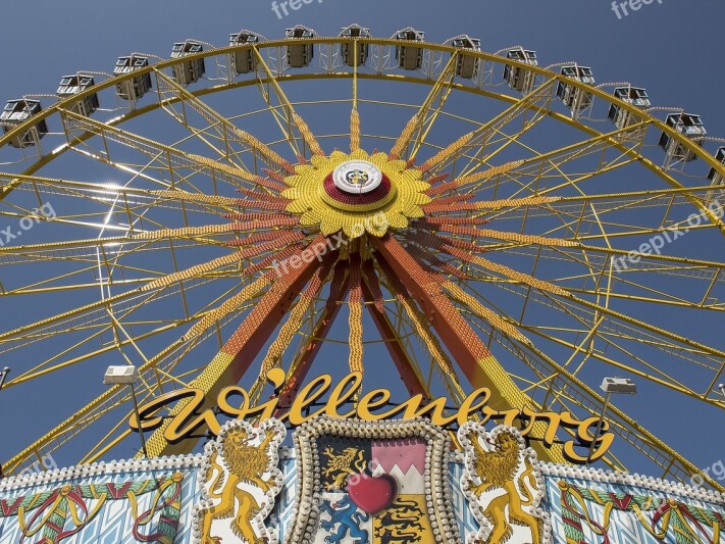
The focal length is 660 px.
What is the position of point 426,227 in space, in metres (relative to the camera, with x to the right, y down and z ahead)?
(1.85, -1.29, 19.21)

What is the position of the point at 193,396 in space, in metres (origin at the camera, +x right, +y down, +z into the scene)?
(-3.38, 2.49, 13.23)

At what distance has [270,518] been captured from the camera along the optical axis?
10515mm

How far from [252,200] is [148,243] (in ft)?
11.7

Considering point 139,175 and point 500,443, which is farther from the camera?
point 139,175

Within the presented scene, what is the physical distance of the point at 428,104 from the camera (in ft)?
79.3

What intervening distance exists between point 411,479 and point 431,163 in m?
12.8

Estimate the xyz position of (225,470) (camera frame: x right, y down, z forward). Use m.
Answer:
(-2.27, 3.29, 11.02)

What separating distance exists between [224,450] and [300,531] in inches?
77.9

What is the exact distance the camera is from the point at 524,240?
18.6m

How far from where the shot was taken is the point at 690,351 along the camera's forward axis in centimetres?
1666

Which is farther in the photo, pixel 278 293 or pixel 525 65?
pixel 525 65

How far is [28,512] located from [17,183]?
13.7m

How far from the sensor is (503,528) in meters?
10.7

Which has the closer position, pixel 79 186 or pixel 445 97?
pixel 79 186

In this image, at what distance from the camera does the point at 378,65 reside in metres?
28.1

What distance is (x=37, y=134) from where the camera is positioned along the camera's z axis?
75.2ft

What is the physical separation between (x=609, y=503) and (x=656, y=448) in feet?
15.5

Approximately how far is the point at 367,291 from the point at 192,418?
24.1ft

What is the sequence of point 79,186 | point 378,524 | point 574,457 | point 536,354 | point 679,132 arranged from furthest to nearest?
point 679,132 → point 79,186 → point 536,354 → point 574,457 → point 378,524

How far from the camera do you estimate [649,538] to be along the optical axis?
10.8m

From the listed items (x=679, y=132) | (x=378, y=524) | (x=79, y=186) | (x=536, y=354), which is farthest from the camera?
(x=679, y=132)

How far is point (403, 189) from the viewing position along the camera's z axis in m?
19.7
